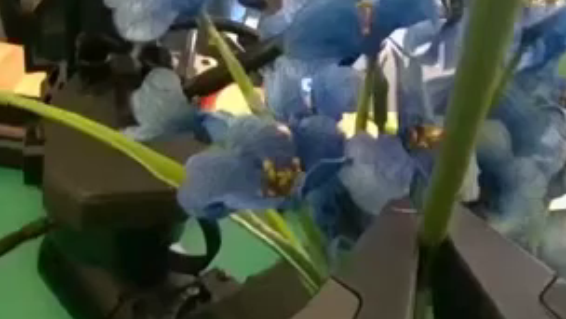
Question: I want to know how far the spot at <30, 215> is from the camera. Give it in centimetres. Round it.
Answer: 45 cm

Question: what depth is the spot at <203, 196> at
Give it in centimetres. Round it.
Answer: 13 cm

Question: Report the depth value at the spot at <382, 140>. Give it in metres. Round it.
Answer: 0.12 m

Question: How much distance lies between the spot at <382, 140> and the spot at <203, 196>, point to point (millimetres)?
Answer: 39 mm

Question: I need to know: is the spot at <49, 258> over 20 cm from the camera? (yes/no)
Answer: Yes

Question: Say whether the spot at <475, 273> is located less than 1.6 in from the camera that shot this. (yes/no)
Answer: No

